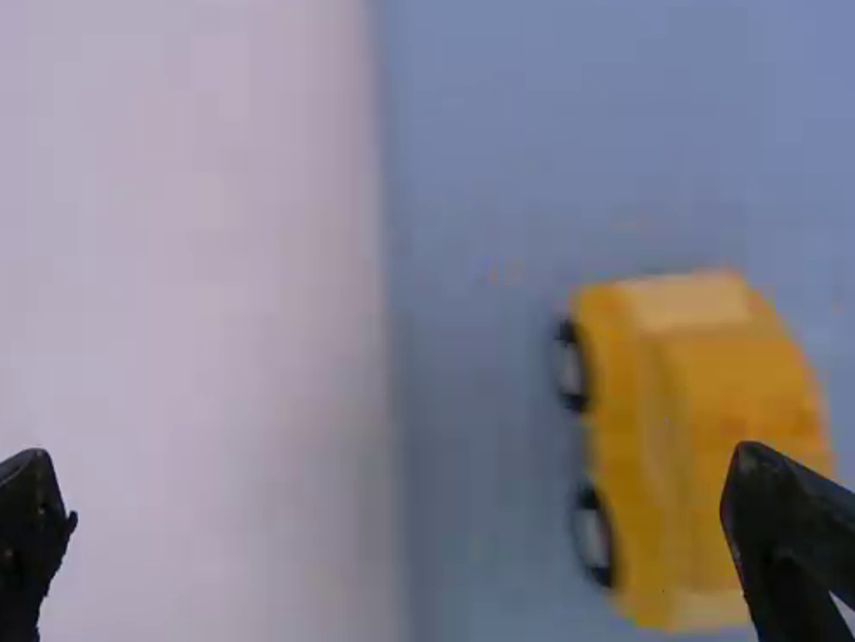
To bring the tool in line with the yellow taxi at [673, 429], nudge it right.
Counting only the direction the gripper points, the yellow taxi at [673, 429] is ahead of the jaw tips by six centimetres.
